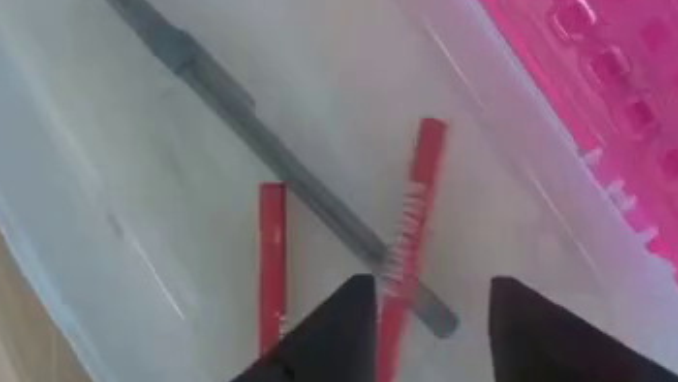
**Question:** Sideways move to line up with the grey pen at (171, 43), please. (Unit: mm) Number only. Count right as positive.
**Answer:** -73

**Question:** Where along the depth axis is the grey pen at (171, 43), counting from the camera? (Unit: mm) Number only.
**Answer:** 196

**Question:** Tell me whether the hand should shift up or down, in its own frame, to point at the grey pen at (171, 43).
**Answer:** up

